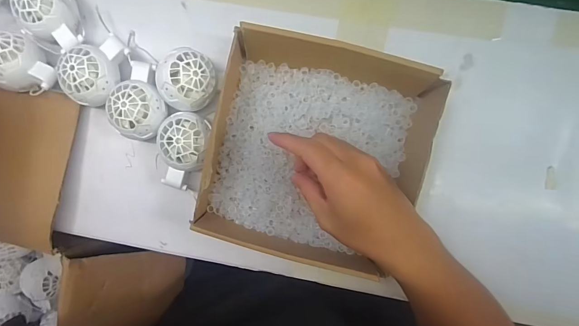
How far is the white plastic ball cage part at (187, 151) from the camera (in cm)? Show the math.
Opposite edges: (189, 112), (171, 187)
Real span: about 8.3 cm
Apparent span = sqrt((189 - 171)^2 + (187 - 112)^2) = 77 px
Focal length: about 340 px
Distance from the camera = focal length * real span / apparent span = 340 * 8.3 / 77 = 36.6 cm
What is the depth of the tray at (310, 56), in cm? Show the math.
Opposite edges: (343, 41), (288, 260)
Real span: about 23.8 cm
Apparent span = sqrt((343 - 288)^2 + (260 - 41)^2) = 226 px
Distance from the camera = focal length * real span / apparent span = 340 * 23.8 / 226 = 35.8 cm
